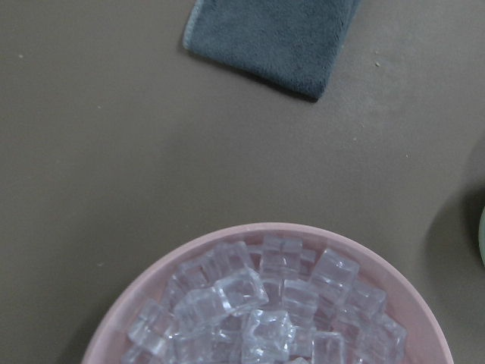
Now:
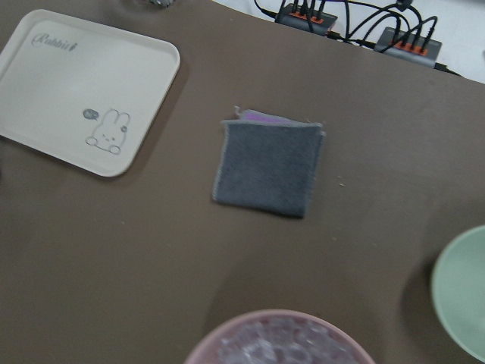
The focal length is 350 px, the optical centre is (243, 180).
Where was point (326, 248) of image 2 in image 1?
[341, 149]
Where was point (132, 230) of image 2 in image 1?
[36, 71]
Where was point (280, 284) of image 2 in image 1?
[268, 191]
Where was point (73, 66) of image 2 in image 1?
out of view
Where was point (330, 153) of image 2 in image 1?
[369, 14]
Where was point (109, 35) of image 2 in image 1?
out of view
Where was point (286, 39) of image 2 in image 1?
out of view
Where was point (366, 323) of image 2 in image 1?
hidden
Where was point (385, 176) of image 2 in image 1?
[438, 64]
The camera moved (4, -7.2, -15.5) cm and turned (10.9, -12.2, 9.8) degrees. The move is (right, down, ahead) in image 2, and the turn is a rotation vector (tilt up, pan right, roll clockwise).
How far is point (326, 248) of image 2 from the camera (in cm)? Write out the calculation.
In image 1: (341, 149)
Lens distortion: small
Without the rotation = (341, 149) rotated by (-10.9, 12.2, -9.8) degrees = (426, 192)
Parallax in x = 426 - 326 = 100 px
Pixels from centre = 426 - 243 = 183 px
Depth = (focal length * move right - pixels from centre * move ahead) / parallax = (350 * 4 - 183 * (-15.5)) / 100 = (1400 - (-2836.5)) / 100 = 4236.5 / 100 = 42.4 cm
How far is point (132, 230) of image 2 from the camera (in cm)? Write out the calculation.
In image 1: (36, 71)
Lens distortion: small
Without the rotation = (36, 71) rotated by (-10.9, 12.2, -9.8) degrees = (123, 173)
Parallax in y = 173 - 230 = -57 px
Pixels from centre = 173 - 180 = -7 px
Depth = (focal length * move down - pixels from centre * move ahead) / parallax = (350 * (-7.2) - (-7) * (-15.5)) / (-57) = (-2520 - 108.5) / (-57) = -2628.5 / (-57) = 46.1 cm
